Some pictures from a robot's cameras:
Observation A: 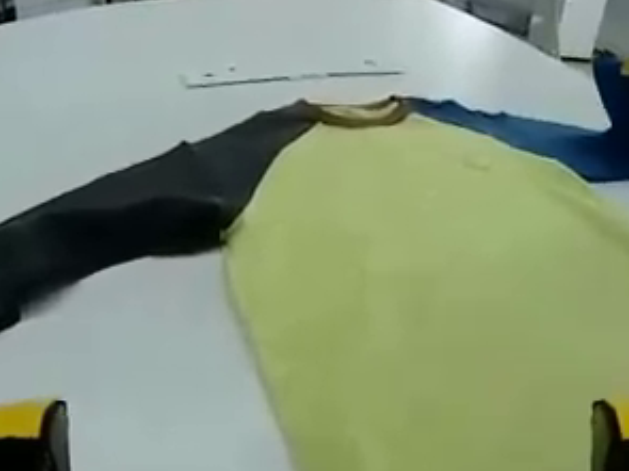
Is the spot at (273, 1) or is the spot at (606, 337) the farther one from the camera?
spot at (273, 1)
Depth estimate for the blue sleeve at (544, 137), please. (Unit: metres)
0.461
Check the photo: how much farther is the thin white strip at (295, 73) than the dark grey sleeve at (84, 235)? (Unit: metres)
0.278
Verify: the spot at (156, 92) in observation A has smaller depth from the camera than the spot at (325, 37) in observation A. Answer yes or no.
yes
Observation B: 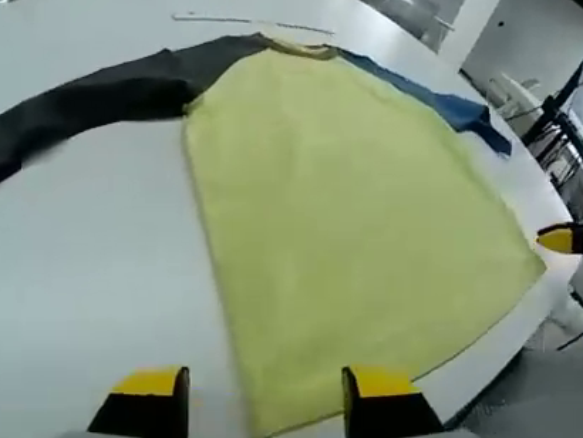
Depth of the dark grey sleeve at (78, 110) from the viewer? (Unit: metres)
0.197
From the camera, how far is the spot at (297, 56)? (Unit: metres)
0.367
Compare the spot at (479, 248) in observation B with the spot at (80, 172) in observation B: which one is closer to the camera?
spot at (80, 172) in observation B
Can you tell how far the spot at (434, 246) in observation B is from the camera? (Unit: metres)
0.237
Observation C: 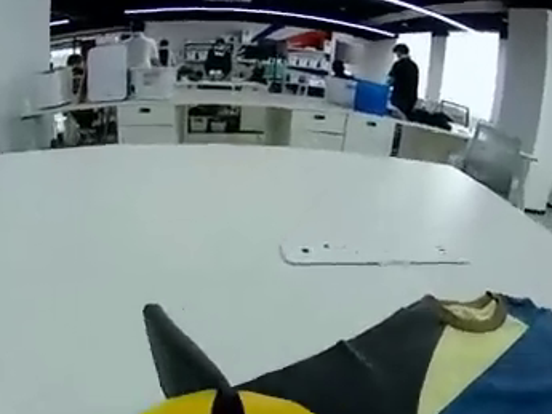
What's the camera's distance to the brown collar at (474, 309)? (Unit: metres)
0.354
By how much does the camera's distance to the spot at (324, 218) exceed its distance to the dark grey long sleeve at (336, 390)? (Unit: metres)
0.311
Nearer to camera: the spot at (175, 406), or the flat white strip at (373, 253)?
spot at (175, 406)
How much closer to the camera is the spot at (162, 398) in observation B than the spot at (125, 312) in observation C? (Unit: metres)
0.216
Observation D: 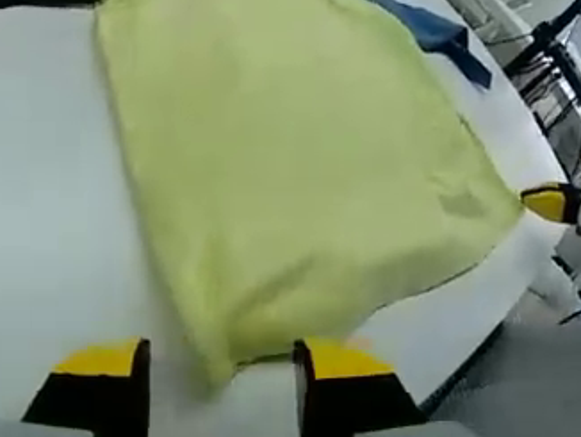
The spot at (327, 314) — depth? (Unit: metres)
0.186
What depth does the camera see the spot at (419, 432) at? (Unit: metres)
0.066
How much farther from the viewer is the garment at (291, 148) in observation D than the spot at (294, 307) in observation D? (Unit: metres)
0.043
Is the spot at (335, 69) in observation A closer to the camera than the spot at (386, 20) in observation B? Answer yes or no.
yes
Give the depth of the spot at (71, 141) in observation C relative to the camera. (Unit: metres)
2.346
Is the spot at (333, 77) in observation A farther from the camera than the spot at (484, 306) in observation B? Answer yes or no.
yes
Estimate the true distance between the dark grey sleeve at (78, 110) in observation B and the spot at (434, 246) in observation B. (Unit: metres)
0.325
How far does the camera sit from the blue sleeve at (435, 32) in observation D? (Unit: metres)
0.461
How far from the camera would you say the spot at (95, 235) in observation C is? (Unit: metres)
0.419
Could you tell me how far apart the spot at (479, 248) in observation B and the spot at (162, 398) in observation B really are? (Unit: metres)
0.295
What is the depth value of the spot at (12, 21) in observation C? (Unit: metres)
1.685
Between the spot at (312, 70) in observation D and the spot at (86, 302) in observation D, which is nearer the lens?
spot at (86, 302) in observation D
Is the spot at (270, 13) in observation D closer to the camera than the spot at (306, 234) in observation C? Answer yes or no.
yes
